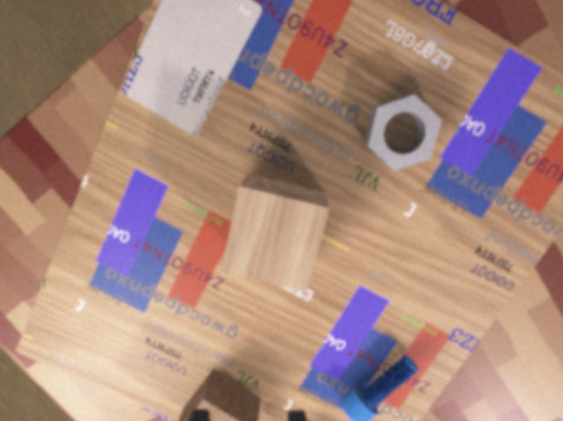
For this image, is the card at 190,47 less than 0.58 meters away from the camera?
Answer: Yep
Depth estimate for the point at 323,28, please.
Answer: 0.333 meters
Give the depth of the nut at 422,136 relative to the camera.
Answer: 0.329 meters
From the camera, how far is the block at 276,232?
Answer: 0.305 meters
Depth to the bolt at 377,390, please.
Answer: 0.361 meters
